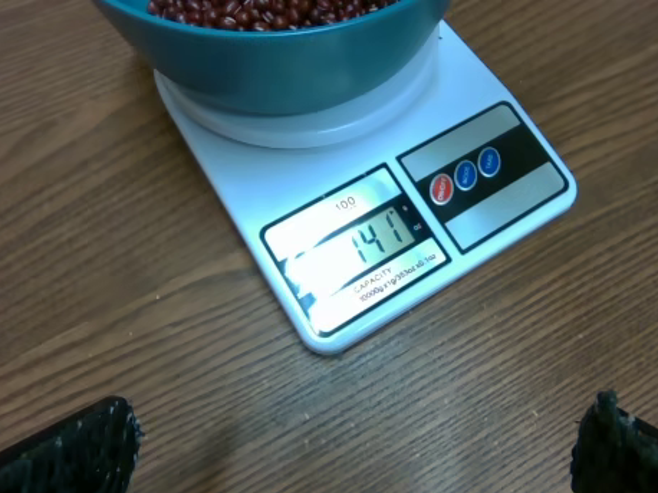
The display at (323, 268) measures 20 mm across.
Tip to tip, the display at (323, 268) measures about 55 mm.
The bowl appears at a camera distance of 159 mm.
